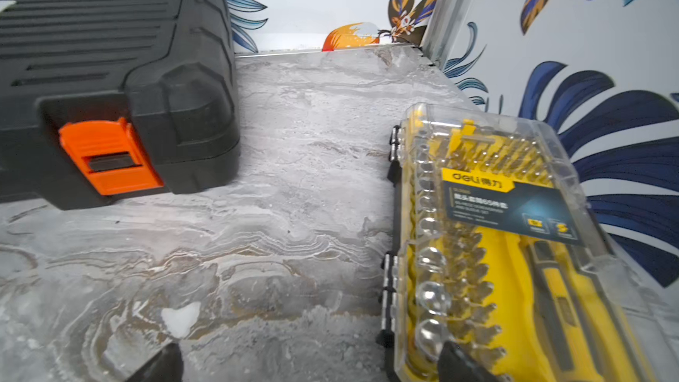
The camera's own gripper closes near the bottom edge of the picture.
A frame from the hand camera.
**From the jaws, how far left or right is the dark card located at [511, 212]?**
12.5 centimetres right.

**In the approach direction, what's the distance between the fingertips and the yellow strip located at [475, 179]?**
10.9 centimetres.

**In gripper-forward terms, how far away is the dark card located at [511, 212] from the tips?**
8.6 centimetres.

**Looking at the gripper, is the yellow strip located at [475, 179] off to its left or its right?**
Right.

